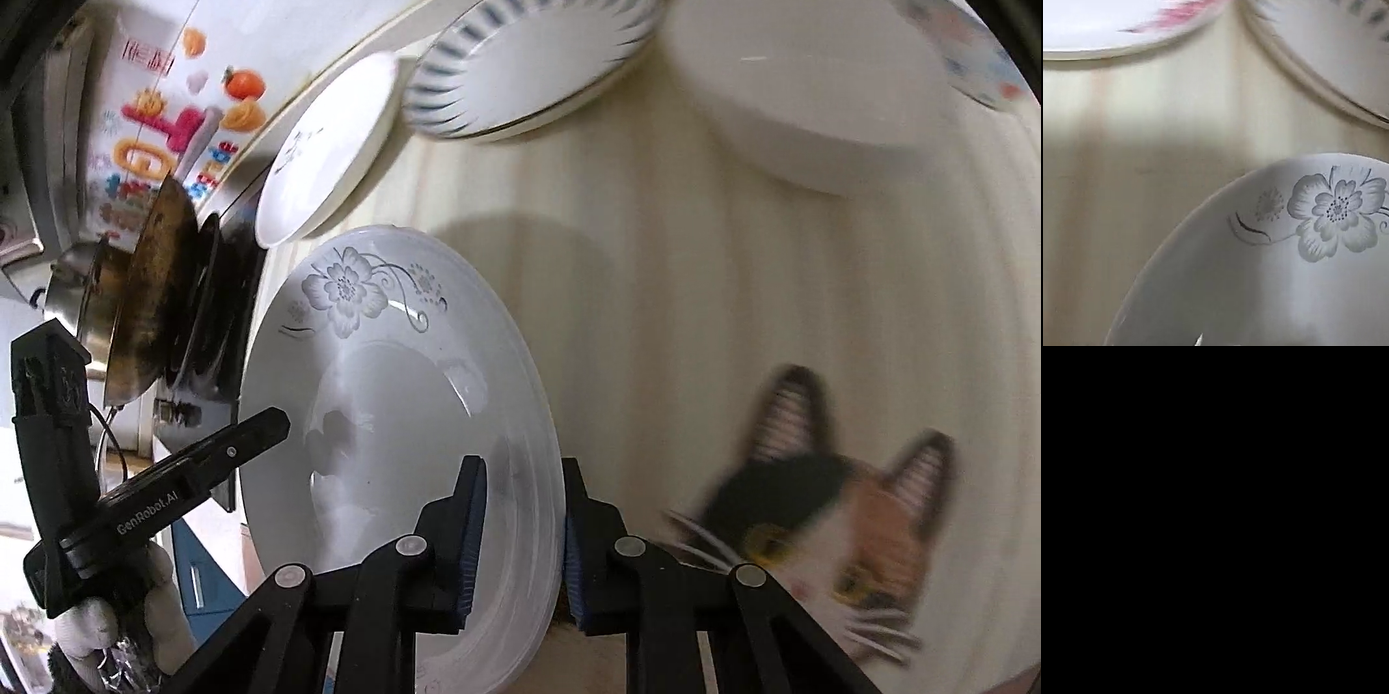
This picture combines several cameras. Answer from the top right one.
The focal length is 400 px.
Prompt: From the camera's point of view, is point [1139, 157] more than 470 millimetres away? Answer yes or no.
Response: no

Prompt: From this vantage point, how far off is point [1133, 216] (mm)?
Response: 182 millimetres from the camera.

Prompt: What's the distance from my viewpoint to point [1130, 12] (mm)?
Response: Estimated at 259 millimetres.

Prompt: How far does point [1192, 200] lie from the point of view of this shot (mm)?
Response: I'd say 198 millimetres.

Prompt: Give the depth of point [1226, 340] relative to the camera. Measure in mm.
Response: Close to 134 millimetres.

